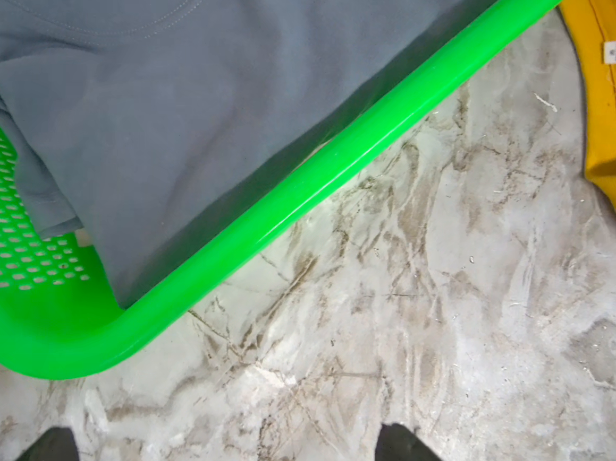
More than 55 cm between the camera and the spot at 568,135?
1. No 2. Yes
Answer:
1
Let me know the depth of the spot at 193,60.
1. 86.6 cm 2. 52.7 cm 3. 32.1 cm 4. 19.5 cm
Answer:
4
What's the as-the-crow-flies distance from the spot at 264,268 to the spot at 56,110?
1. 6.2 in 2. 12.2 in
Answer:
1
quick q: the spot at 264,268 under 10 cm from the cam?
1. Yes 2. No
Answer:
2
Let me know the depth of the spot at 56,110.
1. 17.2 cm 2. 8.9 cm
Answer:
1
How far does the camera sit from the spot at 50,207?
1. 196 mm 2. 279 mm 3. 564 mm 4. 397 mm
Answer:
1
